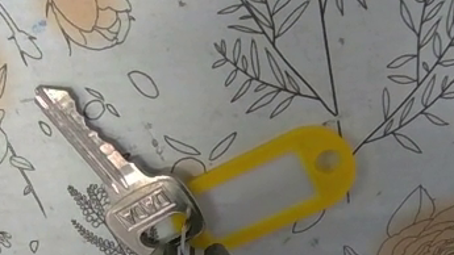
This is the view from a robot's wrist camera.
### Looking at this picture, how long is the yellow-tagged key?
I make the yellow-tagged key about 1.6 inches.

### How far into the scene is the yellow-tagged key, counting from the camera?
I'd estimate 5.7 inches.

